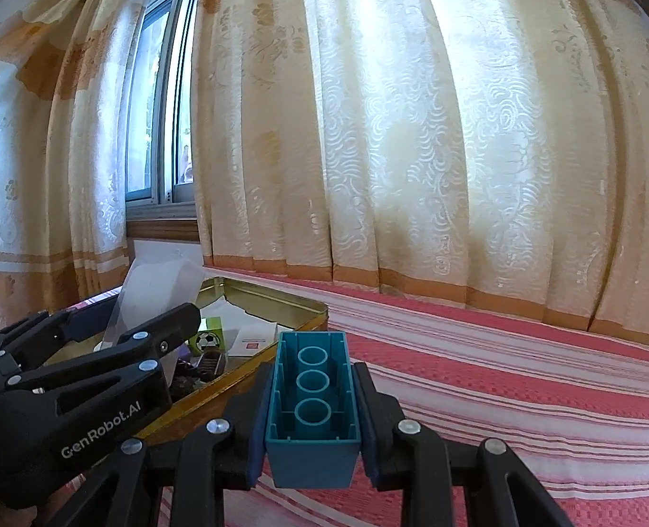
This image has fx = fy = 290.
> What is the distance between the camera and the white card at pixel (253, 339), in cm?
27.6 centimetres
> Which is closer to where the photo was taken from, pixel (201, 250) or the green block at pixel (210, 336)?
The green block at pixel (210, 336)
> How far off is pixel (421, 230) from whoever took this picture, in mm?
457 millimetres
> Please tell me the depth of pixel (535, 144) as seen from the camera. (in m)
0.330 metres
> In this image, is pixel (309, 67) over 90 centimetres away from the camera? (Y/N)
N
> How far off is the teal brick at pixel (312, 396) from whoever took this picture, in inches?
3.9 inches
